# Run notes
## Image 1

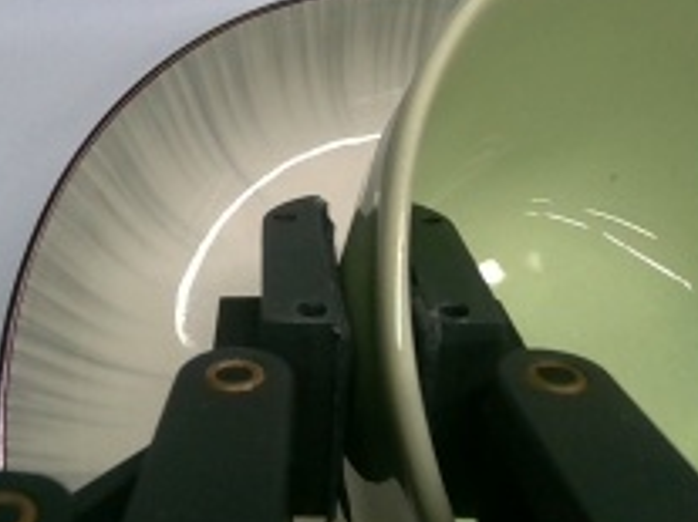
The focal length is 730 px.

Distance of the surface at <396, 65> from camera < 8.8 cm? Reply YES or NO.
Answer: NO.
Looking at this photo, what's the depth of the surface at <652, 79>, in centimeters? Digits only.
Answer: 11.3
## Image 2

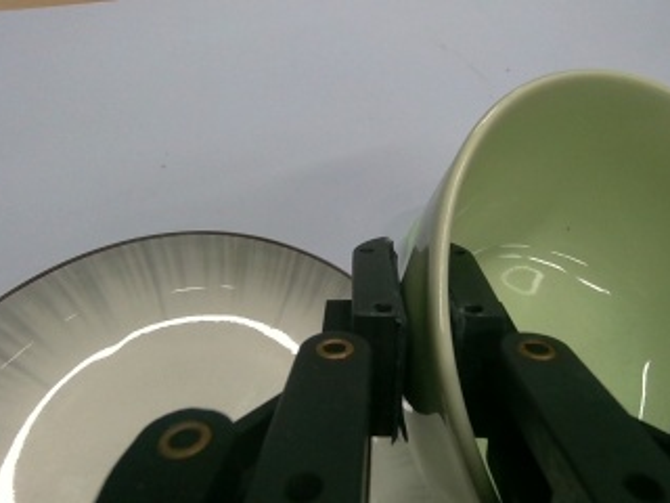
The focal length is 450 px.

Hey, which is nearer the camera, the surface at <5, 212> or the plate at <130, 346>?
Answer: plate at <130, 346>
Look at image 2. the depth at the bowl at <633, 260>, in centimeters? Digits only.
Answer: 12.0
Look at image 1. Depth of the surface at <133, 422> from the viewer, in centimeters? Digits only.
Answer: 12.7
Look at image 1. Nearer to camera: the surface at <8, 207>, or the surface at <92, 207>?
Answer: surface at <92, 207>
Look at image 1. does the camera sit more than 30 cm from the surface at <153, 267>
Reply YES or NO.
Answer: NO.
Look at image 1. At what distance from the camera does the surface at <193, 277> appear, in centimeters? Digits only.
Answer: 14.4
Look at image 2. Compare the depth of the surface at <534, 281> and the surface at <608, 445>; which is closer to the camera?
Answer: surface at <608, 445>
